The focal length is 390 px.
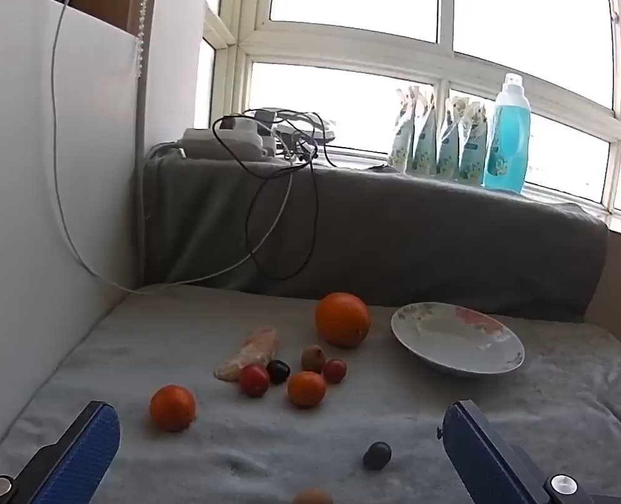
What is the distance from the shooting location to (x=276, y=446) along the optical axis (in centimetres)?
28.3

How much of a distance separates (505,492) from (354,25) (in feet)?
4.553

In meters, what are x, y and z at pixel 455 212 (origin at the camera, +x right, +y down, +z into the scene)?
(0.222, -0.064, 0.560)

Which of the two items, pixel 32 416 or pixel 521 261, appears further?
pixel 521 261

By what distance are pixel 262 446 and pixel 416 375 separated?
7.90 inches

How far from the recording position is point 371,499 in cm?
23.5

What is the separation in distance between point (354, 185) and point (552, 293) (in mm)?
409

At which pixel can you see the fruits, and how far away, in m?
(306, 387), 0.339 m

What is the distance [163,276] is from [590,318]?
80.6cm

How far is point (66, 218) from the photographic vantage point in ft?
1.169

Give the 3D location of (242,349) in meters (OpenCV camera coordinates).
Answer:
(-0.072, 0.103, 0.395)

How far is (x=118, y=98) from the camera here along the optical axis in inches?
17.47

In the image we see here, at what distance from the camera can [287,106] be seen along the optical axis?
4.153ft

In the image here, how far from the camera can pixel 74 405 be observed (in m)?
0.283

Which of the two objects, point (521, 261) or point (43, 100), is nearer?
point (43, 100)

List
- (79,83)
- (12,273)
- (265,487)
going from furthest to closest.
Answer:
(79,83), (12,273), (265,487)

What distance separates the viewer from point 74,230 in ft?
1.235

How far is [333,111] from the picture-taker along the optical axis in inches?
49.97
